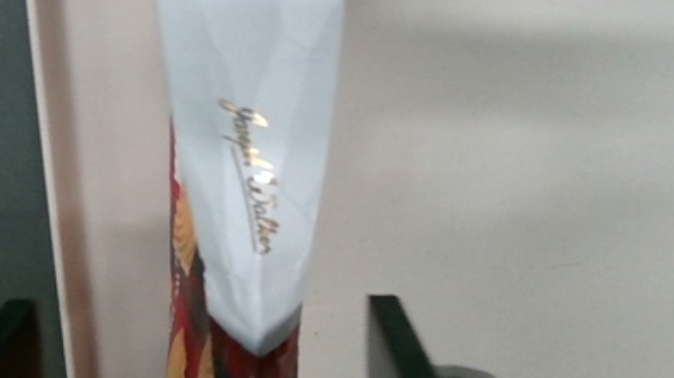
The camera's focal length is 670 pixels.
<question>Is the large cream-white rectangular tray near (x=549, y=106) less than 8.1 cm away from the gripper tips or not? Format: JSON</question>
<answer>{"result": false}</answer>
